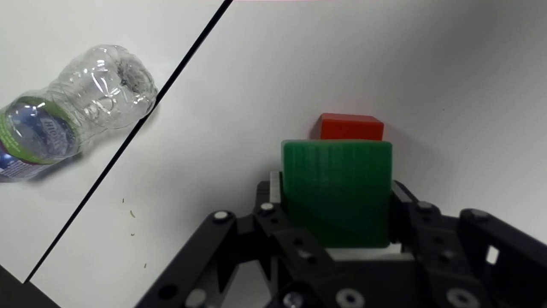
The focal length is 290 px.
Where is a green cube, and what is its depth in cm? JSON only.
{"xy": [338, 171], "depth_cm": 13.9}
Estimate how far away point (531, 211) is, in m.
0.28
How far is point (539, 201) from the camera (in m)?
0.28
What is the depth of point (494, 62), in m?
0.26
